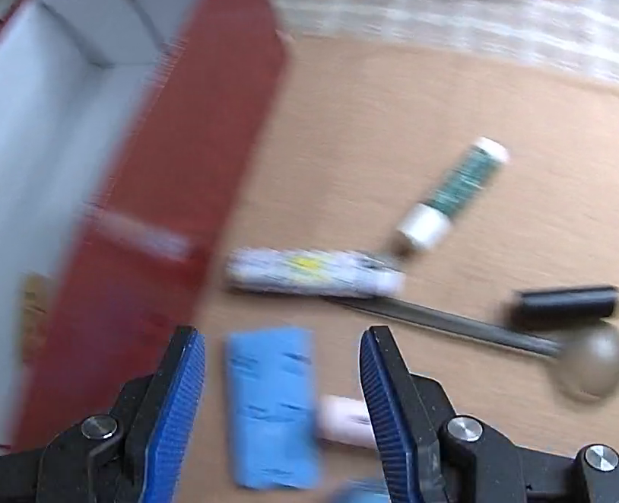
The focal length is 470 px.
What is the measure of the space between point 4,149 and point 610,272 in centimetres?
39.7

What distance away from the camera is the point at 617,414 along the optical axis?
0.18 m

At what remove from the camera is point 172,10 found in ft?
0.91

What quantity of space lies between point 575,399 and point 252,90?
9.32 inches

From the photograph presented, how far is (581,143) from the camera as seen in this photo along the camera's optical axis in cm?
23.2

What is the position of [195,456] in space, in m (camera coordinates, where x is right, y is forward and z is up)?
(-0.056, 0.217, -0.104)

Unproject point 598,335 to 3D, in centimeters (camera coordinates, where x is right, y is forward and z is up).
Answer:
(13.6, 19.0, -4.1)

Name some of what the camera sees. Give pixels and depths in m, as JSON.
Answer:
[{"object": "green-and-white tube", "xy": [453, 190], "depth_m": 0.226}, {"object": "printed tube", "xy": [317, 271], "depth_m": 0.228}, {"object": "metal spoon", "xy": [582, 359], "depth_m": 0.189}, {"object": "black cylinder", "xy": [568, 301], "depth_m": 0.191}, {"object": "small pink bottle", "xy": [346, 419], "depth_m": 0.190}, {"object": "flat blue pack", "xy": [270, 405], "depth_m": 0.214}]

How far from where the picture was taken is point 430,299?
0.22 meters

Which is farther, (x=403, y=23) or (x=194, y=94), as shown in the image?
(x=403, y=23)

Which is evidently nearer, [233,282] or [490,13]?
[233,282]

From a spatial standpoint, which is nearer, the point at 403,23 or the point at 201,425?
the point at 201,425

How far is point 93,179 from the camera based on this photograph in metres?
0.30

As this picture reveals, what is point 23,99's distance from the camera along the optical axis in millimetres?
296

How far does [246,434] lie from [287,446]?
0.83 inches

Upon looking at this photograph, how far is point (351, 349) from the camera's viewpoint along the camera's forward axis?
0.728 ft

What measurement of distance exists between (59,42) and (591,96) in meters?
0.39

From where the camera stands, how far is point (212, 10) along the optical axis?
0.659 feet
